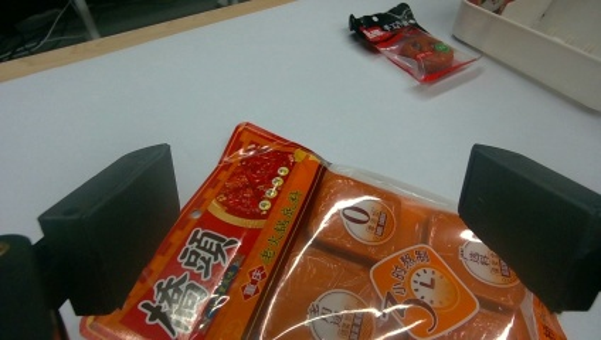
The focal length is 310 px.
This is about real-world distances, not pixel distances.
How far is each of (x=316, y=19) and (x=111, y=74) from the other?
0.277 meters

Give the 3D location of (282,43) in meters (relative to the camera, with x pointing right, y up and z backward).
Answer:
(-0.023, 0.161, -0.388)

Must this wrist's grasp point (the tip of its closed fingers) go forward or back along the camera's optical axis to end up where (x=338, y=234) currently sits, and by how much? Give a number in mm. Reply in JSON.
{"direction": "forward", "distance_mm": 93}

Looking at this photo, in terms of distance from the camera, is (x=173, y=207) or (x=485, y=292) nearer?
(x=173, y=207)

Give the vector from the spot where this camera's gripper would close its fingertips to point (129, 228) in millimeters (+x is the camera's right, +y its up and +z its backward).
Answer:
(-42, -17, 41)

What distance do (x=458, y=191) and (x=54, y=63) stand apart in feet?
1.434

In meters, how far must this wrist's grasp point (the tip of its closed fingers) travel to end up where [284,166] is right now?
0.140

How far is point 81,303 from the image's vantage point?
0.060 meters

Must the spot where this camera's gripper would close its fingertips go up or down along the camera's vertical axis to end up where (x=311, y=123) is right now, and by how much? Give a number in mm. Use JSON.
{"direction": "up", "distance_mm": 40}

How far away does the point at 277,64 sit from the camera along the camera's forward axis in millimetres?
356

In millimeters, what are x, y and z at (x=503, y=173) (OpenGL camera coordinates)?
(50, -1, -74)

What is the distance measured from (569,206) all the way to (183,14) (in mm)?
2063

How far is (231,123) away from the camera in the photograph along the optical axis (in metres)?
0.287

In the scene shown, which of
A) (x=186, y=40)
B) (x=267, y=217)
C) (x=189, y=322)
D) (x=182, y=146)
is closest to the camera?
(x=189, y=322)

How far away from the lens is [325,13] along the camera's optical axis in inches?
17.80

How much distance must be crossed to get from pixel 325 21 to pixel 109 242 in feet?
1.452

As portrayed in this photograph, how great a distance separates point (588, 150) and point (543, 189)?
333 millimetres

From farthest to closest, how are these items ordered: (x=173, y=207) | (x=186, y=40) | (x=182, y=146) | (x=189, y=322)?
(x=186, y=40), (x=182, y=146), (x=189, y=322), (x=173, y=207)

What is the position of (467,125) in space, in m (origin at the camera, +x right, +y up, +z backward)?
(0.170, 0.046, -0.313)

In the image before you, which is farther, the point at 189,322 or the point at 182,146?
the point at 182,146

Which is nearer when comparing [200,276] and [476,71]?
[200,276]

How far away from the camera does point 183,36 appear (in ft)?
1.249

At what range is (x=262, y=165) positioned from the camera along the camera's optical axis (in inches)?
9.81

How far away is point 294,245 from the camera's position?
0.647 ft

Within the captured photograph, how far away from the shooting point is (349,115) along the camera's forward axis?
0.308 meters

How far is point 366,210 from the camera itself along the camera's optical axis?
8.36 inches

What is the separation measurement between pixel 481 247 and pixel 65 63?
439mm
